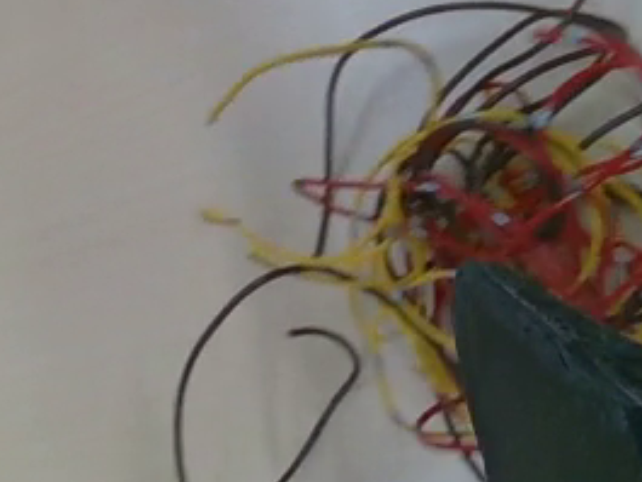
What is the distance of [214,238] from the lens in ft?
0.843

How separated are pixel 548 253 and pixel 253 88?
88mm

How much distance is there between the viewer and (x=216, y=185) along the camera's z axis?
0.256 m

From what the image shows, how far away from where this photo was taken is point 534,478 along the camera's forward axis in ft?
0.392

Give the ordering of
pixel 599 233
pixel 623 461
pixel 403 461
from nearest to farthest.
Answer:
1. pixel 623 461
2. pixel 599 233
3. pixel 403 461

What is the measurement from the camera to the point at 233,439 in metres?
0.257

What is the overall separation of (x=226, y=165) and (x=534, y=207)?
0.269 ft

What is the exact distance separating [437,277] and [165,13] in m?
0.106

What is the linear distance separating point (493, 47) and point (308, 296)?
0.078 meters

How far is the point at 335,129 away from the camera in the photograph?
246 mm

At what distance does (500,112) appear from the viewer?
0.741 feet

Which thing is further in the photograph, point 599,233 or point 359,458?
point 359,458

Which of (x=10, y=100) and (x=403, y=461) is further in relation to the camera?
(x=10, y=100)

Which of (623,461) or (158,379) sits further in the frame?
(158,379)

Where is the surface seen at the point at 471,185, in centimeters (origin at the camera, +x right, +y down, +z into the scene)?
(3.5, -1.3, 22.8)

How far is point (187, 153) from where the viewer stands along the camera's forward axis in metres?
0.259

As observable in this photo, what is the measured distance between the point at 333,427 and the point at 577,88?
103mm

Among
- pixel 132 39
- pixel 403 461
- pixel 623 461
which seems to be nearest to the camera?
pixel 623 461

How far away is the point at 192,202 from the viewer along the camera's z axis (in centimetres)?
25.9

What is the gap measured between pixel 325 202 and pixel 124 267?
6.2cm

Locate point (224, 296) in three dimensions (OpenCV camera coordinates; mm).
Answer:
(-27, 15, 257)

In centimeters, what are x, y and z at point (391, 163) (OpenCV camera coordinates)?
(1.7, -1.9, 23.6)

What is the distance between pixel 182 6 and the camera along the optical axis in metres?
0.258
